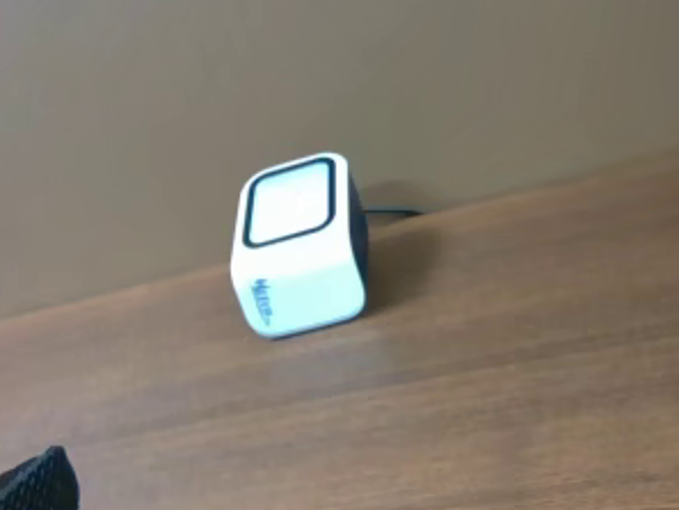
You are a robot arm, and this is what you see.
**Question:** Could you figure out which of the spot at pixel [675, 309] and the spot at pixel [460, 232] is farther away?
**Answer:** spot at pixel [460, 232]

**Question:** Check whether the distance from the camera to the spot at pixel [268, 3] is below 1 meter. True or false?
**Answer:** true

**Question:** Please compute the straight-line distance between the spot at pixel [531, 344] and the spot at pixel [460, 232]. [meters] Leave out the unit.
**Answer:** 0.177

**Question:** If I'm looking through this camera, how far away is the spot at pixel [618, 126]? [meters] Leave out the unit.
**Answer:** 0.566

**Question:** What's the as-the-crow-flies distance from the spot at pixel [675, 309] to the spot at pixel [618, 126]? [meters] Leave out the unit.
**Answer:** 0.215

**Question:** how far away is the spot at pixel [323, 145] from the camera in this shot
[meters] Leave out the unit.
**Answer:** 0.626

**Question:** Tell me the distance from the viewpoint to the spot at pixel [666, 474]. [meters] Leave out the unit.
**Answer:** 0.310

**Question:** In this picture, how far from the camera is the spot at pixel [531, 344]? [meters] Leave out the unit.
**Answer:** 0.425

